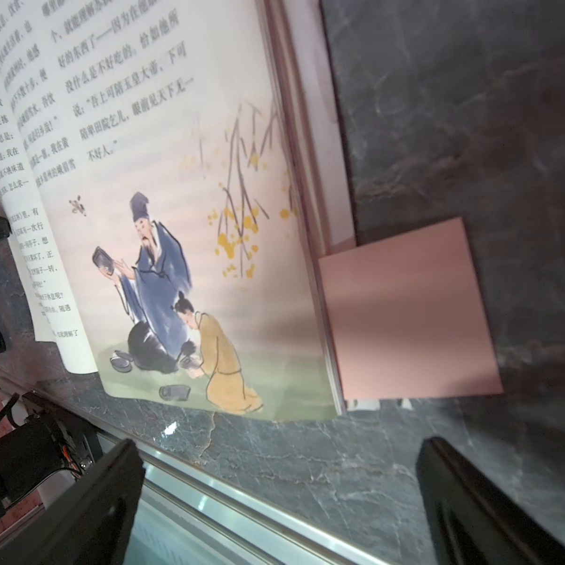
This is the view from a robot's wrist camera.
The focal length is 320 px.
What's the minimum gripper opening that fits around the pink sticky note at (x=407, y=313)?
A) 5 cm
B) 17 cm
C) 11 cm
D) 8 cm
A
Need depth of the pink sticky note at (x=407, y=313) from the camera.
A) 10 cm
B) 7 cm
A
